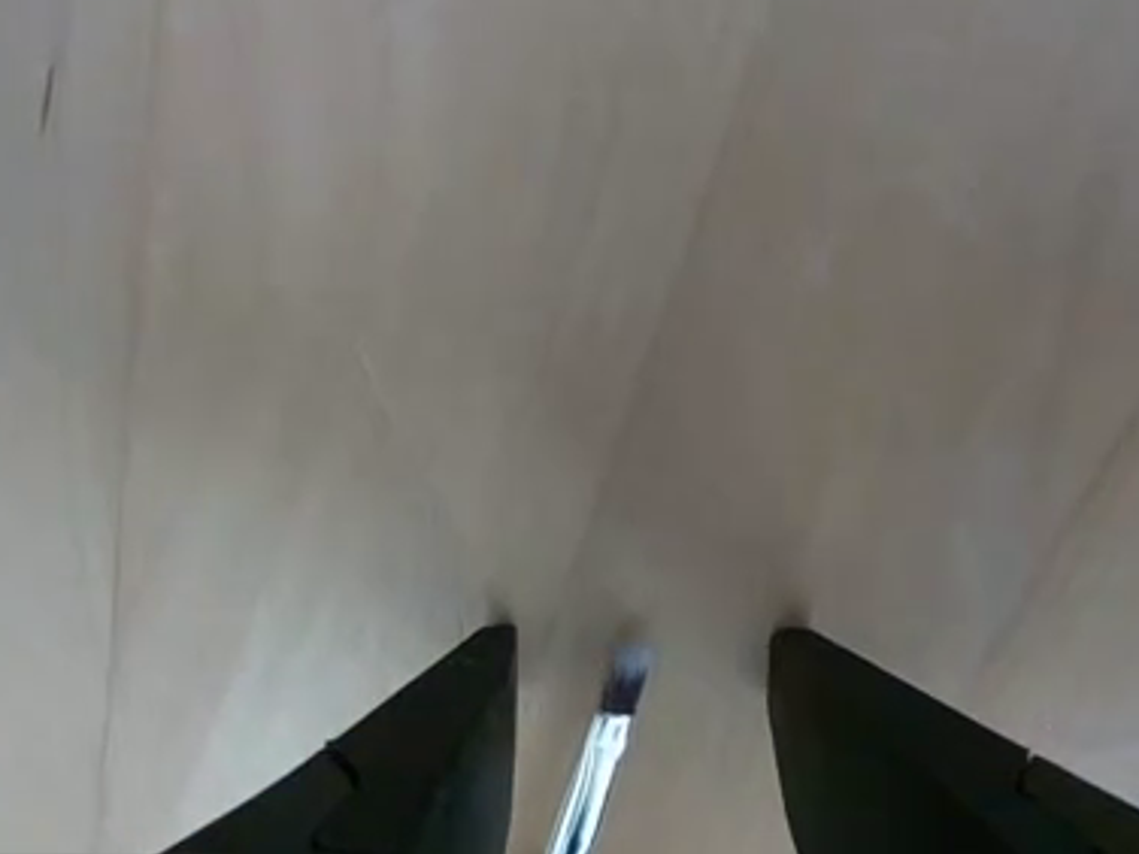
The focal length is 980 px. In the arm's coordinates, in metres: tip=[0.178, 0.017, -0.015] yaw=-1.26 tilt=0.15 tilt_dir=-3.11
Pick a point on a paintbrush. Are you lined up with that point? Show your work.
Paintbrush: at (583, 801)
Where the gripper would land: (642, 671)
Error right in the image: about -0.007 m
Error up in the image: about -0.019 m
Image right, in the arm's axes = (cos(yaw), sin(yaw)) = (cos(-1.26), sin(-1.26)) = (0.306, -0.952)
Image up, in the arm's axes = (-sin(yaw), cos(yaw)) = (0.952, 0.306)
Move = error right * image right + error up * image up = -0.007 * (0.306, -0.952) + (-0.019) * (0.952, 0.306) = (-0.020, 0.001) m
Goal = tip + move = (0.178, 0.017) + (-0.020, 0.001) = (0.158, 0.018) m
Length of the move = sqrt((-0.020)^2 + 0.001^2) = 0.02002 m
Lined up (within 0.02 m)? 0.02002 >= 0.02, so no
